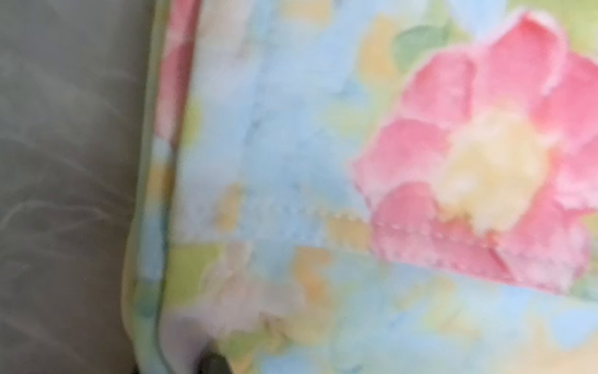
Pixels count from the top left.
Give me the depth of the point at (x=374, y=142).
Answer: 9.2 cm
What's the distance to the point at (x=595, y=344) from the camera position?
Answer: 11.5 cm
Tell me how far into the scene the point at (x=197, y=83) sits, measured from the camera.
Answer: 8.1 cm
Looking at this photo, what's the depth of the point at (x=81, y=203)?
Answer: 8.5 cm
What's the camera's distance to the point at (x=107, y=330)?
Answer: 9.4 cm
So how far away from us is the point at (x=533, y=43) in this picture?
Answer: 9.2 cm
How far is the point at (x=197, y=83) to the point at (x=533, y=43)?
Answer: 5.7 cm
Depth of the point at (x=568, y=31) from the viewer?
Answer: 9.4 cm
